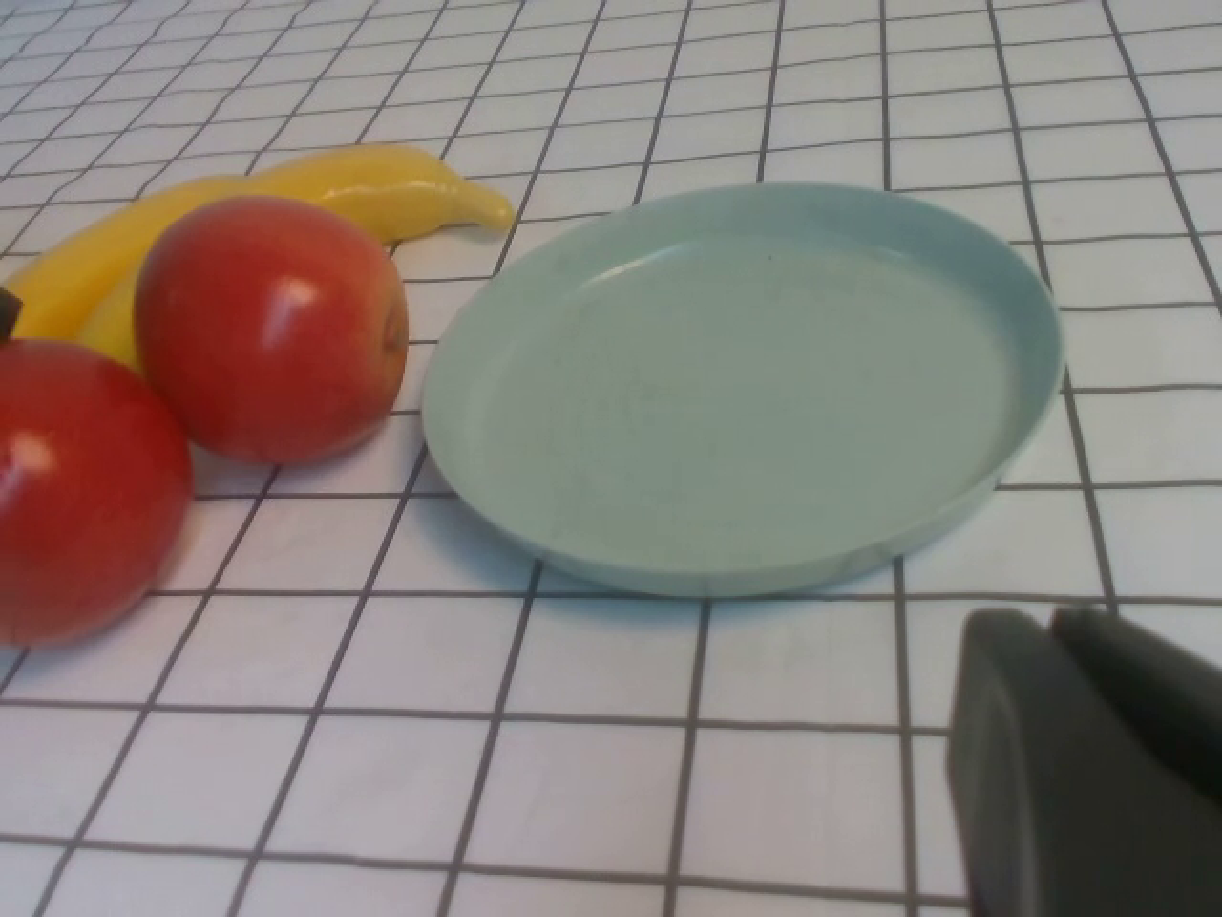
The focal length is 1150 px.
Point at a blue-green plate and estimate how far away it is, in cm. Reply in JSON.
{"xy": [745, 383], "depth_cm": 36.8}
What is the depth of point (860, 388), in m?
0.35
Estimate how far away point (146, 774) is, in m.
0.30
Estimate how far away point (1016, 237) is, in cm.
40.7
